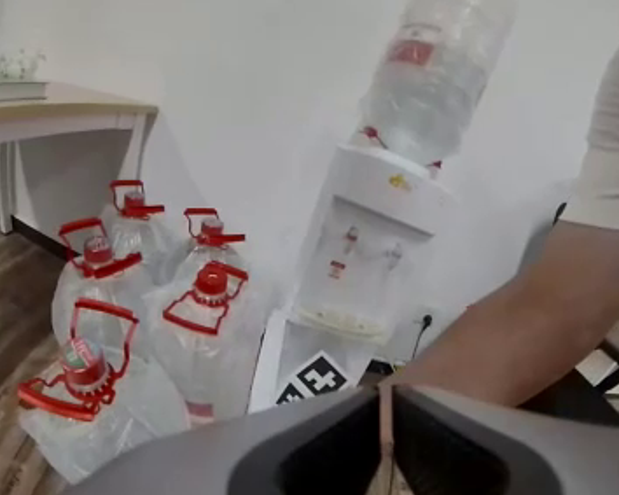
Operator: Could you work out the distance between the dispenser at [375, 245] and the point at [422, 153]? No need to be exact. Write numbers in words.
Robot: Twenty-five centimetres
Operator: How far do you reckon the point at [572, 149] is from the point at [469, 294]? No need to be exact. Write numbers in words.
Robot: Seventy centimetres
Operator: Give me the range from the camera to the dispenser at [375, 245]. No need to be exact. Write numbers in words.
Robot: Fifty-nine centimetres
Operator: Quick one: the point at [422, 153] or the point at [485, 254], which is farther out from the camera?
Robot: The point at [485, 254]
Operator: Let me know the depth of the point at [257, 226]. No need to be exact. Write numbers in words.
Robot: Eighty-nine centimetres
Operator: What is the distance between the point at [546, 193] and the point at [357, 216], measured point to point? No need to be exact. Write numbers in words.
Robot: Seventy-seven centimetres
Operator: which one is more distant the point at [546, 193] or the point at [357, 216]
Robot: The point at [546, 193]
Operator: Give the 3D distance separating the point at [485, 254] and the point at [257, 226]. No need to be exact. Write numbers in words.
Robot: Eighty-two centimetres
